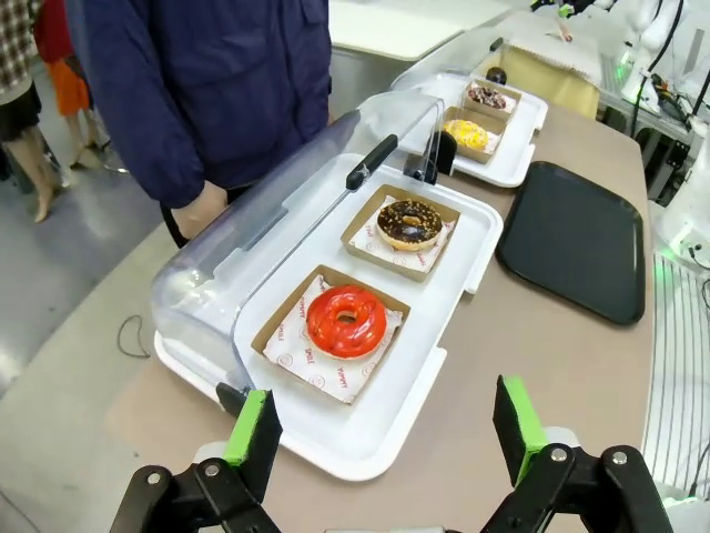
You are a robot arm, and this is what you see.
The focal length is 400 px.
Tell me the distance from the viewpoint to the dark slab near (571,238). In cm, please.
Approx. 61.6 cm.
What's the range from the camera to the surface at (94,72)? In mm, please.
Approx. 355 mm.
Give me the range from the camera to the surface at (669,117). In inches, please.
Approx. 59.1 in.
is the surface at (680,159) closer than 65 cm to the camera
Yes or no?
No.
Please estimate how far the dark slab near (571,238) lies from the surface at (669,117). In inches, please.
Approx. 67.2 in.
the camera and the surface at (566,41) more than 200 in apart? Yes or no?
No.
